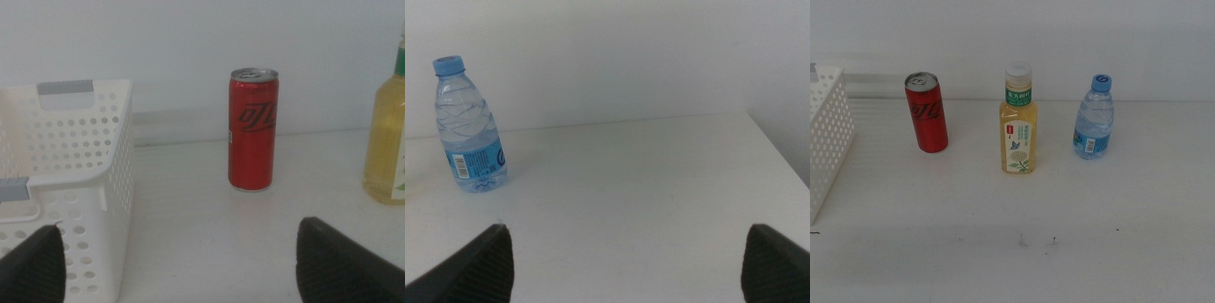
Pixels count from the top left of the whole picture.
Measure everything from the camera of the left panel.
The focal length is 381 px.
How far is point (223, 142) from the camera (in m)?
0.641
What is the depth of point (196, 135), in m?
0.643
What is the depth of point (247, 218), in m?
0.443
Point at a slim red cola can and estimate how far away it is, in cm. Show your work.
Position in the image: (252, 130)
Opposite edges: (252, 190), (254, 67)
Size in pixels = √((254 − 252)² + (190 − 67)²) = 123 px
Real size ≈ 15.3 cm
Distance = focal length × real size / size in pixels = 381 × 15.3 / 123 = 47.4 cm
